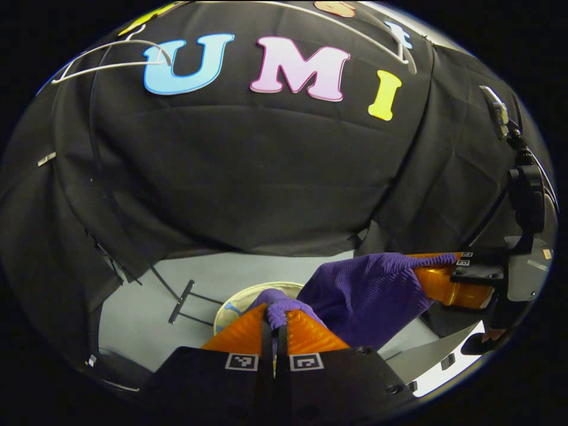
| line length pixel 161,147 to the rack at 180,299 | 0.835m |
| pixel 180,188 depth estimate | 0.656m |
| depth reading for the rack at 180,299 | 0.794m |
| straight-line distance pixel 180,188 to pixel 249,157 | 0.305m |
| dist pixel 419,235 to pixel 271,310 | 1.077m |
